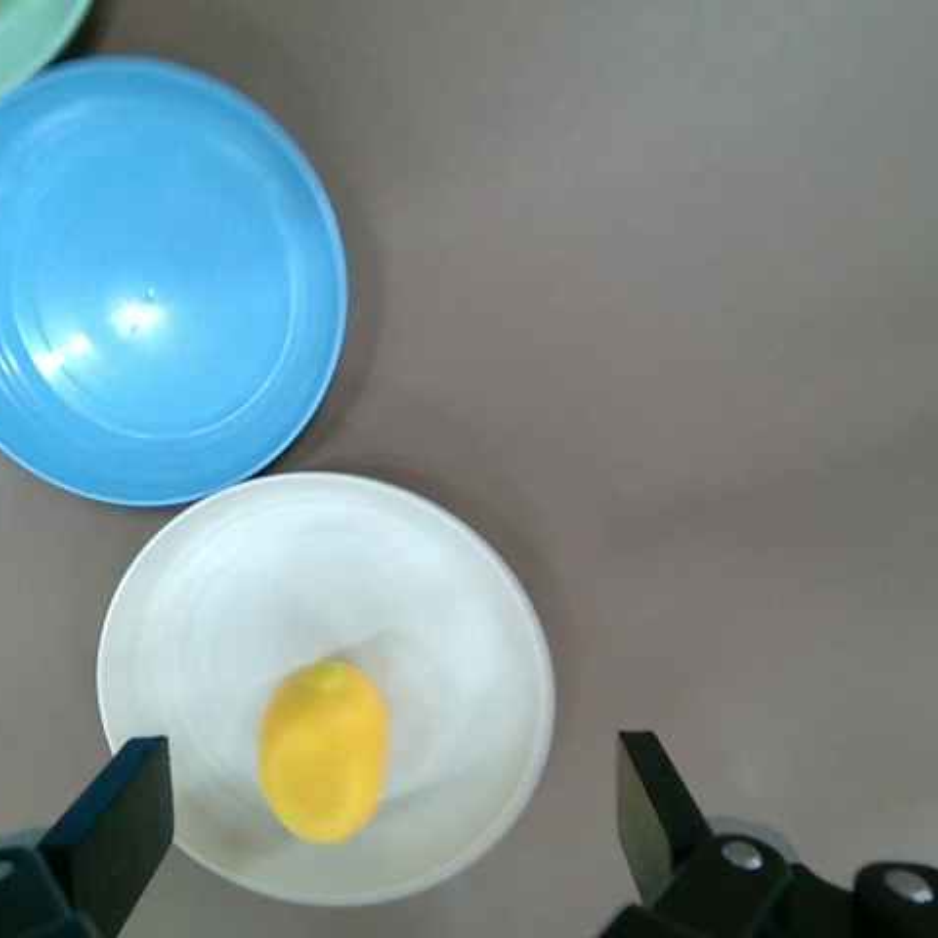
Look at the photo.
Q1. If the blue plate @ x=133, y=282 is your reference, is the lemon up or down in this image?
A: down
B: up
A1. A

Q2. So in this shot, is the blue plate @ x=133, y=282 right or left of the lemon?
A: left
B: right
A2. A

